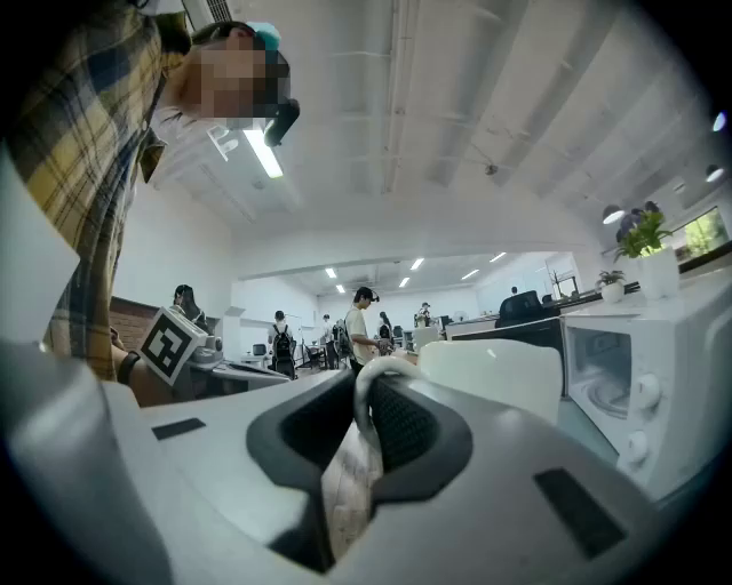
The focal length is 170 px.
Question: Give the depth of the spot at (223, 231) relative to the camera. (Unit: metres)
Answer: approx. 2.65 m

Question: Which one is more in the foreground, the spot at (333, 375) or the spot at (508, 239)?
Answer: the spot at (333, 375)

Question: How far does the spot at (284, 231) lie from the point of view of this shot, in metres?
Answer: approx. 2.93 m

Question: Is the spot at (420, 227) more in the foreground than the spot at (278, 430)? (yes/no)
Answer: no

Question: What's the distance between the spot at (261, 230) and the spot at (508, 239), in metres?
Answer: approx. 5.08 m

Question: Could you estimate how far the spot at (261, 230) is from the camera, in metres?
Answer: approx. 2.94 m

